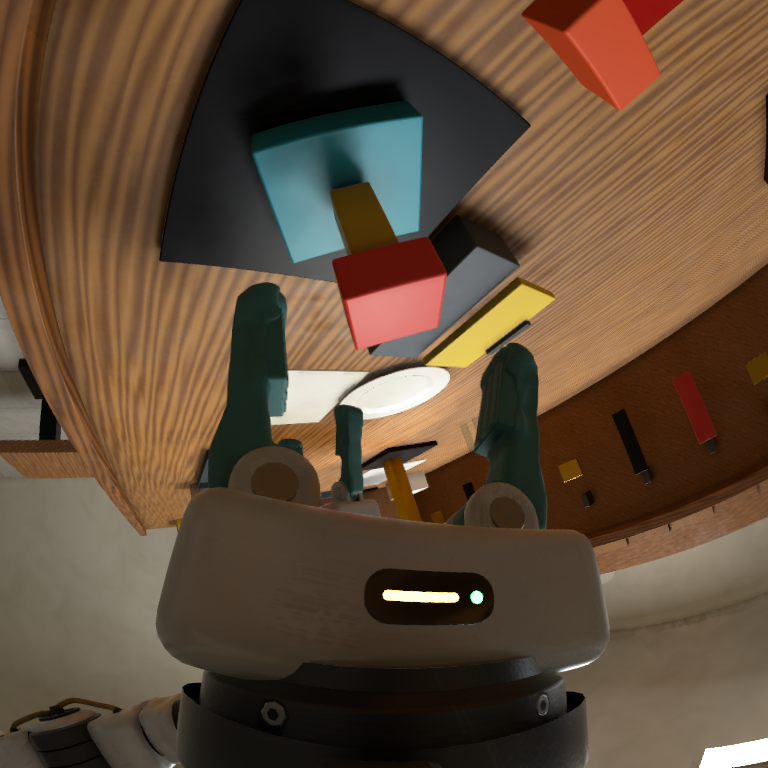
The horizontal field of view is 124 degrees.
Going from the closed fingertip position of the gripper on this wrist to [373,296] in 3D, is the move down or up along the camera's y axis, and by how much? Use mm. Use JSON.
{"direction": "up", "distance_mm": 24}

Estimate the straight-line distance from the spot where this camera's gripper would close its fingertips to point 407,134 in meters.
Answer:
0.161

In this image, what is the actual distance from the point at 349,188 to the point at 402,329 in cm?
10.4

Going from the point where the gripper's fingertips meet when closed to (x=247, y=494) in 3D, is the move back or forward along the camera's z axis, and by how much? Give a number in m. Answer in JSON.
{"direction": "back", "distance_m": 0.074}

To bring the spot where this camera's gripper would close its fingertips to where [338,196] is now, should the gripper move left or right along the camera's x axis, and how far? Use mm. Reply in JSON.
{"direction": "left", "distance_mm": 32}

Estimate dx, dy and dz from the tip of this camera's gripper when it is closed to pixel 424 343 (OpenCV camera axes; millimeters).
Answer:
(51, -37, 342)

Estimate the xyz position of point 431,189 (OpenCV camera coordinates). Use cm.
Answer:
(4.1, -17.0, 27.6)

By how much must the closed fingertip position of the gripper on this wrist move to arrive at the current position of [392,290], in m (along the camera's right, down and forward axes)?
(0.001, -0.027, 0.042)

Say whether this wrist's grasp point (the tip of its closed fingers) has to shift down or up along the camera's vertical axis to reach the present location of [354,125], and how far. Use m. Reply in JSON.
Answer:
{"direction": "up", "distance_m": 0.141}

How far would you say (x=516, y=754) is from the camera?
0.066 feet

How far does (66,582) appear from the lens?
2016 mm

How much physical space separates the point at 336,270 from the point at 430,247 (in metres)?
0.049

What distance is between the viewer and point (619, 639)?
9.005ft

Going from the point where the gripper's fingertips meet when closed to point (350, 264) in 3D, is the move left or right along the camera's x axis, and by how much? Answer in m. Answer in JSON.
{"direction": "left", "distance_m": 0.019}

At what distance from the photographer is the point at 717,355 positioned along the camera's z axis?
3.109 feet

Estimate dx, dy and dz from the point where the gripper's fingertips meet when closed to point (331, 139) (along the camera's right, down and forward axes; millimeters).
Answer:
(-35, -134, 59)

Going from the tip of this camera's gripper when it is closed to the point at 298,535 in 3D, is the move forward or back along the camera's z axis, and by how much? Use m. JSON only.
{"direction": "back", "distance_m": 0.078}

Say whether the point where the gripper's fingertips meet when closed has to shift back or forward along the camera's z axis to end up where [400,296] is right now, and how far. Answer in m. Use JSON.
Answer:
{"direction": "forward", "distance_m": 0.048}

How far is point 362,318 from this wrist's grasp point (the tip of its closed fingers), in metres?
0.060
